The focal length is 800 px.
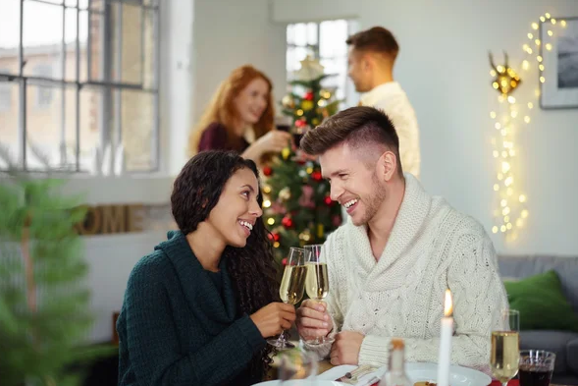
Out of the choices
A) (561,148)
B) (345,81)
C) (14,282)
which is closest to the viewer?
(14,282)

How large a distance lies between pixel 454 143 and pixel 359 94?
103 cm

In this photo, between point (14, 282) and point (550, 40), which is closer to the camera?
point (14, 282)

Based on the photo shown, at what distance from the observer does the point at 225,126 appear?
4.66m

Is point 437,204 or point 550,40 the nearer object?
point 437,204

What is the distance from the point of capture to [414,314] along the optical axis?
2.16 m

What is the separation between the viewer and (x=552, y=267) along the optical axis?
491 centimetres

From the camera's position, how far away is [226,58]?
19.4 feet

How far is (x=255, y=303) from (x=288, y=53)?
4878mm

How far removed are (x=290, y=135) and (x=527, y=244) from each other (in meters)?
1.84

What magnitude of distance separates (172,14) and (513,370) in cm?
465

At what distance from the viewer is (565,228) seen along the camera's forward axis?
5.43 metres

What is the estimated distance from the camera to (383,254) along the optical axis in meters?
2.22

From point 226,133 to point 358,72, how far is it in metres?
0.87

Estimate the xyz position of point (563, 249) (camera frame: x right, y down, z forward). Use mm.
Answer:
(1868, 387, 5456)

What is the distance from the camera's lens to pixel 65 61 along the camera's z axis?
196 inches

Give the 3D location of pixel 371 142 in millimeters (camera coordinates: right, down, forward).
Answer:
(237, -144, 2303)

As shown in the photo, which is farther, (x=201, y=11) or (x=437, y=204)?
(x=201, y=11)

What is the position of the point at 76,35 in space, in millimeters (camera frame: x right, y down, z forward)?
(-1340, -988, 5046)

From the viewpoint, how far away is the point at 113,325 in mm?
4833

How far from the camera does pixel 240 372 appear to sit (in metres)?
2.00

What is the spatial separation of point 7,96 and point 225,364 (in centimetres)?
328

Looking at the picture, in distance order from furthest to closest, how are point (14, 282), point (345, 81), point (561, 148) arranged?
point (345, 81) → point (561, 148) → point (14, 282)
